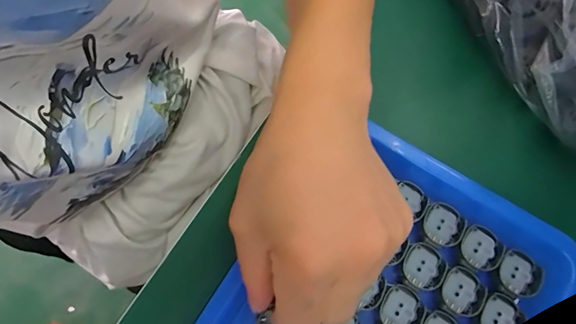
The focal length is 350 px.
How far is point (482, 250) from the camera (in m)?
0.216
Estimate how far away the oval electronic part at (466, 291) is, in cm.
21.2
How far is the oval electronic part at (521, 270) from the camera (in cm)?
21.6
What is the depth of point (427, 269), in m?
0.212
